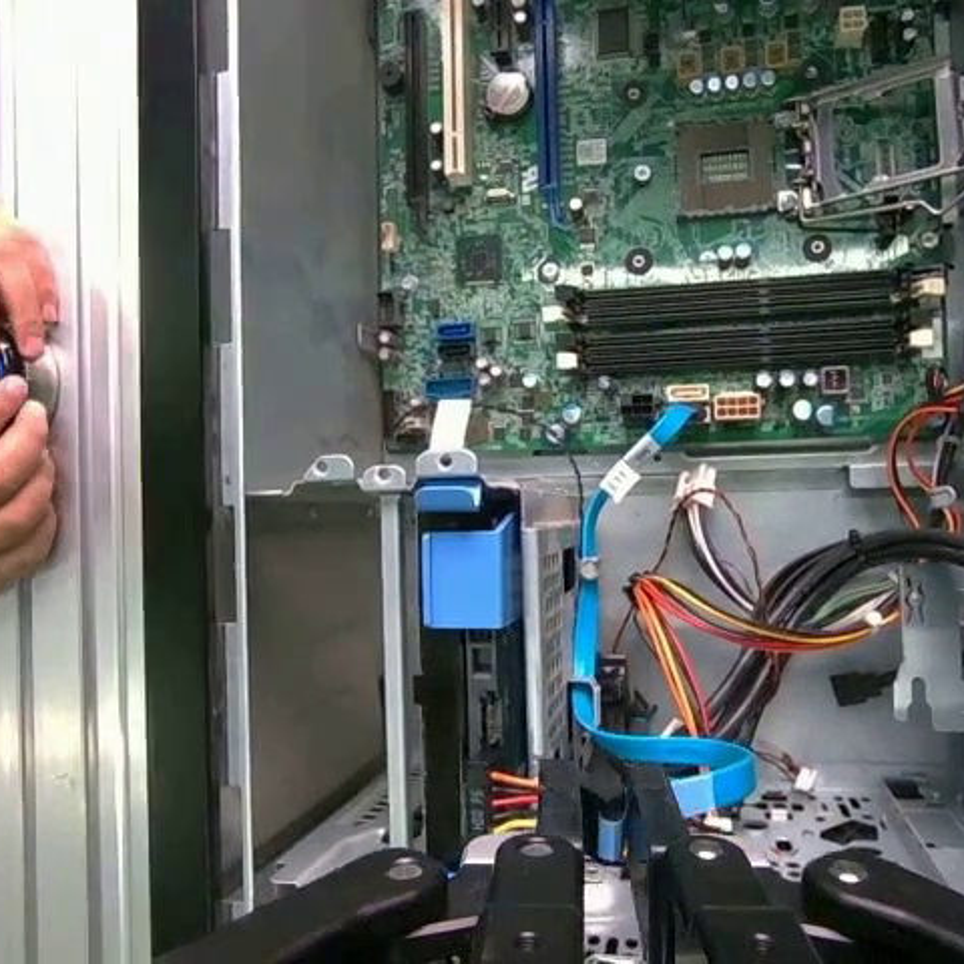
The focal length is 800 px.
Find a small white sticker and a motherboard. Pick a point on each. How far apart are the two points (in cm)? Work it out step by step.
Small white sticker: pixel (593, 151), depth ≈ 35.1 cm
Motherboard: pixel (655, 201), depth ≈ 34.6 cm
Gap across the image ≈ 3.6 cm
Depth gap = 35.1 − 34.6 = 0.5 cm
Distance = √(gap across the image² + depth gap²) = √(3.6² + 0.5²) = 3.6 cm
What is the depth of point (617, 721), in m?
0.325
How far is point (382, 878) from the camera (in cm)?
10.4
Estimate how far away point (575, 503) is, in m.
0.297
